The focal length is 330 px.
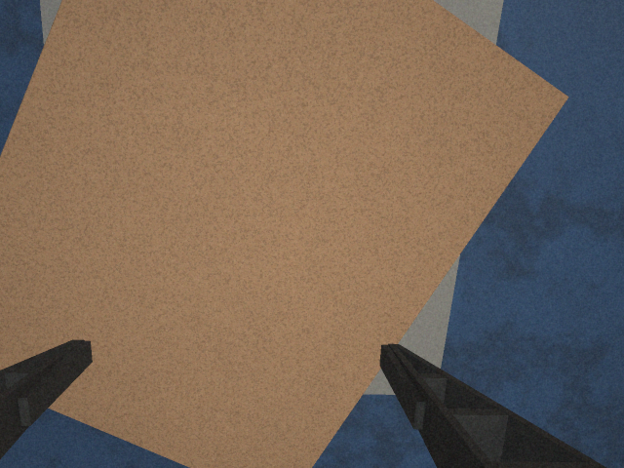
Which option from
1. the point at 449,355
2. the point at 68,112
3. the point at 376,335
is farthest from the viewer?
the point at 449,355

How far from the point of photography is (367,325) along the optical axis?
0.17 m

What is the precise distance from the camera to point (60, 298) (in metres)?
0.14

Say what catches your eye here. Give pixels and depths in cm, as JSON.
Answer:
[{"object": "box", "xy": [235, 211], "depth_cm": 14.6}]

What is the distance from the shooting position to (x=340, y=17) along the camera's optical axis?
0.14 m

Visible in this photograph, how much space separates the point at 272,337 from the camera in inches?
6.37

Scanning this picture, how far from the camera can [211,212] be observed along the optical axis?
0.475 ft

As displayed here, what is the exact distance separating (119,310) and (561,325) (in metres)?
0.31

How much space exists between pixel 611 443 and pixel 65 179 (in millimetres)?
451

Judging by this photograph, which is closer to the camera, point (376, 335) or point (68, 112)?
point (68, 112)

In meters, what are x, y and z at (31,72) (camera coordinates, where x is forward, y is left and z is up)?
(0.186, 0.175, 0.101)

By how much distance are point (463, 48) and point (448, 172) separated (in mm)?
52

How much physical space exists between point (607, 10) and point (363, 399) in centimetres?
31.5

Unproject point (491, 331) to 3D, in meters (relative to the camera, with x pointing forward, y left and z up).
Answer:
(0.268, -0.138, -0.076)

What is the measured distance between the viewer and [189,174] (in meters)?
0.14

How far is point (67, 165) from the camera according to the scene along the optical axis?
0.13 meters

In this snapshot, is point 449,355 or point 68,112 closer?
point 68,112

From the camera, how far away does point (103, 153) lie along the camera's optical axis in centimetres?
13.3
